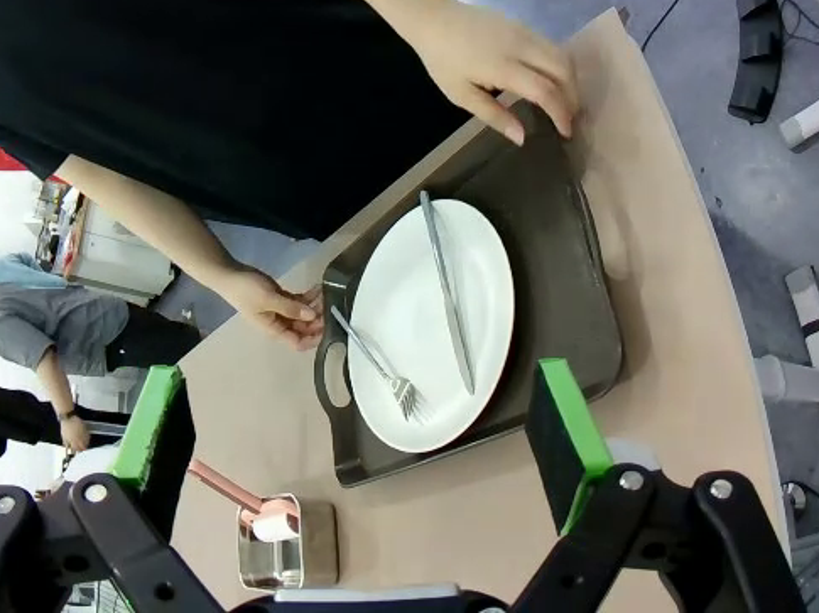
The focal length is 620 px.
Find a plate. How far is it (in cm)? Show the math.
Pixel: (397, 313)
Edge pixels: (417, 451), (445, 199)
Size in the image = sqrt((445 - 417)^2 + (451 - 199)^2) = 254 px
True size: about 25.4 cm
Distance = focal length * true size / size in the image = 620 * 25.4 / 254 = 62.0 cm
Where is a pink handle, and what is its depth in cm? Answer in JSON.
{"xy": [255, 502], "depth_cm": 71.7}
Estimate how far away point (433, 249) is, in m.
0.638
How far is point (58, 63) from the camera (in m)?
0.567
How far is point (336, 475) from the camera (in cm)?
65.8
